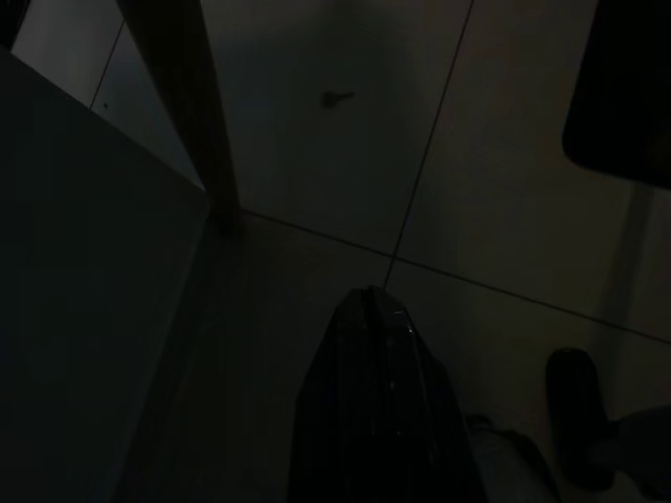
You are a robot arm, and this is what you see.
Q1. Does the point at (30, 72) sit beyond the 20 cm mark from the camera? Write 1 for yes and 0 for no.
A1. 1

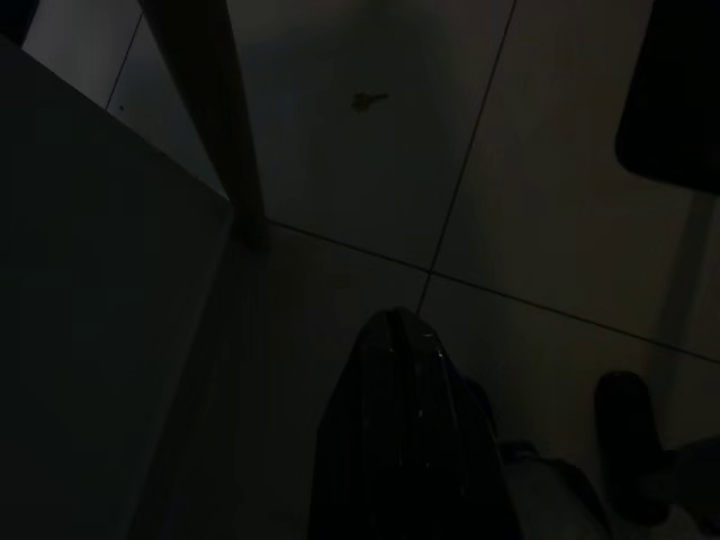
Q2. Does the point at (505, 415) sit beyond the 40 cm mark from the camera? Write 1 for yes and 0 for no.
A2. 1

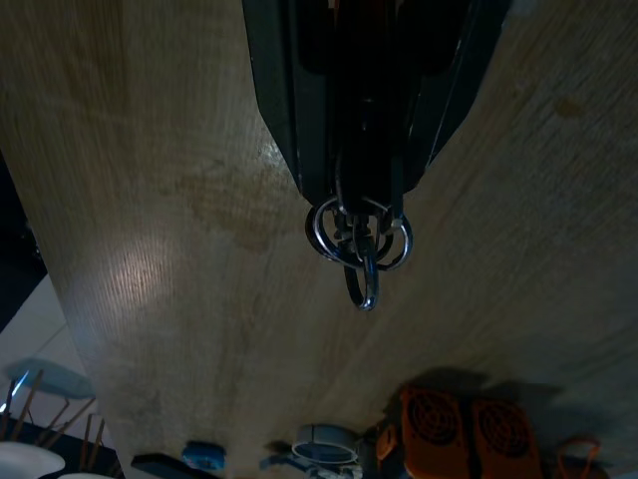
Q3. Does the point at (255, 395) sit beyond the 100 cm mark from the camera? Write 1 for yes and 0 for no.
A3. 0

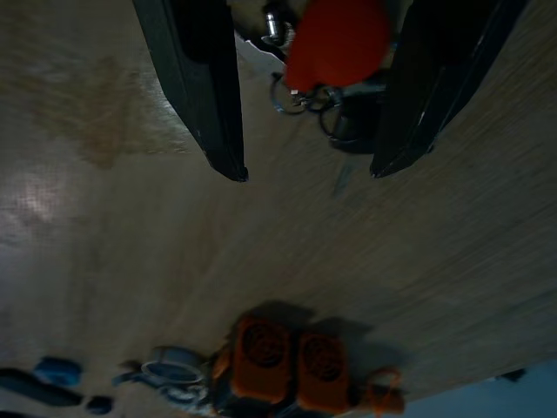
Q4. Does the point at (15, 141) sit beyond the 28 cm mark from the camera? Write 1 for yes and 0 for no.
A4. 0

